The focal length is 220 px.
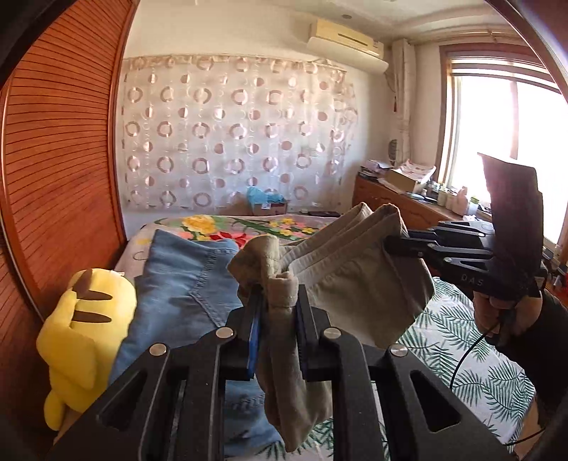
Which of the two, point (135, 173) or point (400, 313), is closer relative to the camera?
point (400, 313)

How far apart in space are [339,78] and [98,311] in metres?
2.309

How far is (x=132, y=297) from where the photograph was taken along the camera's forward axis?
0.447 metres

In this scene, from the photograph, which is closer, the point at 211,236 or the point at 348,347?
the point at 348,347

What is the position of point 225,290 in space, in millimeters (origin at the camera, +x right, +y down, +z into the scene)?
(-63, 60, 250)

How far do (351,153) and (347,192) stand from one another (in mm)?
400

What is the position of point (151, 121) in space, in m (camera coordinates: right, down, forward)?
(-1.053, -0.975, 1.413)

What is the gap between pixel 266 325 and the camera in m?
0.097

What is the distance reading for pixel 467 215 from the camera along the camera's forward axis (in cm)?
119.4

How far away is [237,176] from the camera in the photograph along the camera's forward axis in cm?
183.7

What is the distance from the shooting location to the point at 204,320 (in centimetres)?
20.8

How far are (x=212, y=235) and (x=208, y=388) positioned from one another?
1.045 metres

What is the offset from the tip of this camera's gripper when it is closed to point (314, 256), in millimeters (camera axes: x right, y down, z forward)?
(25, -23, 19)

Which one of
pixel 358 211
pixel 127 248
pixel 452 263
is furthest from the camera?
pixel 127 248

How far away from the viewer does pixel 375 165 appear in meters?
1.908

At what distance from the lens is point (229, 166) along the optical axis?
1776mm

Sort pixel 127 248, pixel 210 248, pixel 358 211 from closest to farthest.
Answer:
pixel 358 211, pixel 210 248, pixel 127 248

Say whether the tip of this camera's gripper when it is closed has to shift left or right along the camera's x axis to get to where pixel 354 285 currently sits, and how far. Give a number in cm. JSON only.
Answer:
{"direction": "right", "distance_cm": 5.3}

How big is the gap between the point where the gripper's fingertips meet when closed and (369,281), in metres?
0.068

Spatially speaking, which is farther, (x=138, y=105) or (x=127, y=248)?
(x=138, y=105)

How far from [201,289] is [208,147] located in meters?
1.703

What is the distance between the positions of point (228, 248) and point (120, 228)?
93.6cm

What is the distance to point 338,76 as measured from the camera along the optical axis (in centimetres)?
160.0

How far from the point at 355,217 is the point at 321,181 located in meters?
1.947

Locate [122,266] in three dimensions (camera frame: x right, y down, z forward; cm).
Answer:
(-60.9, 10.7, 69.7)

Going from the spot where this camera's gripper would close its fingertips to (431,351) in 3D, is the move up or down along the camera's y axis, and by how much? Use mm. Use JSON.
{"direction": "down", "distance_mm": 157}

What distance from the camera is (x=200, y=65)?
4.302ft
